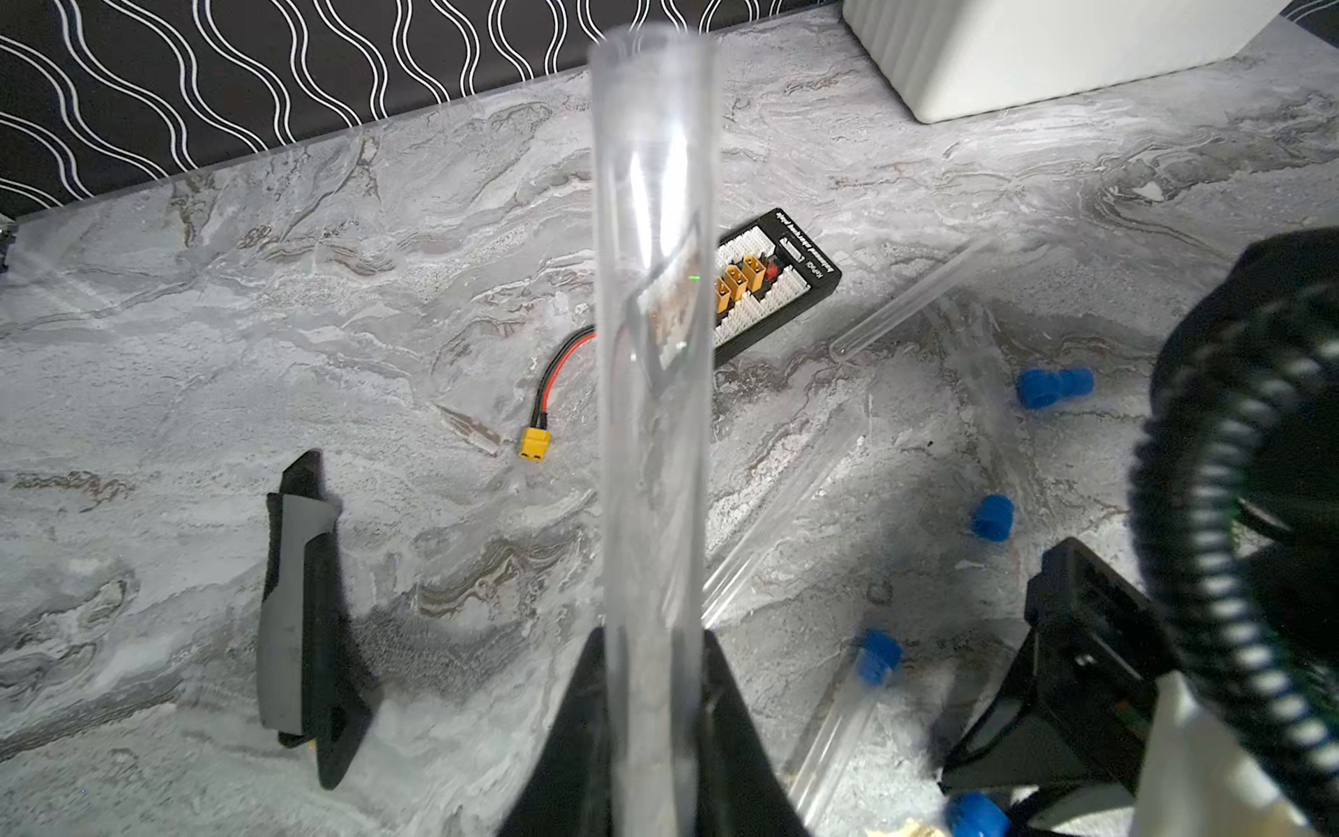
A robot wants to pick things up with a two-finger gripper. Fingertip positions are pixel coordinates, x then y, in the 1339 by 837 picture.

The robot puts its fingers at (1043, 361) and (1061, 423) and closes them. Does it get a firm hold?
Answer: Yes

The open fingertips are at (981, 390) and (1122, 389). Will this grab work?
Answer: Yes

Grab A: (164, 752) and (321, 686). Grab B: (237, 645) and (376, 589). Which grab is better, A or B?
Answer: B

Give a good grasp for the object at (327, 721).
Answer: [[255, 625], [358, 577]]

